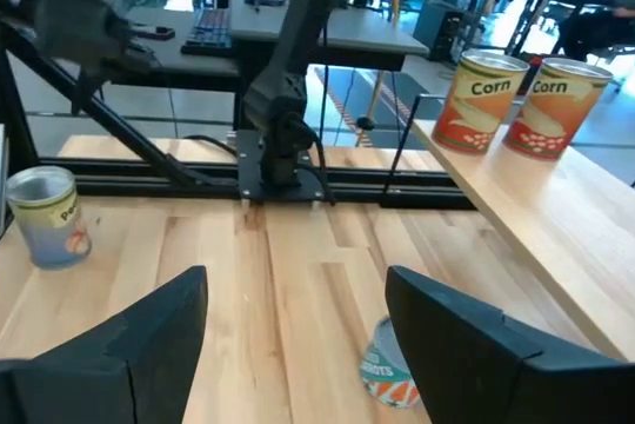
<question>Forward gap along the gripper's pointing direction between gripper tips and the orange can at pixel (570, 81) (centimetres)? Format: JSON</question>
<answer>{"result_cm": 32.6}</answer>
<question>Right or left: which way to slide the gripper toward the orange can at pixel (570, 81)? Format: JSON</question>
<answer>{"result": "right"}</answer>
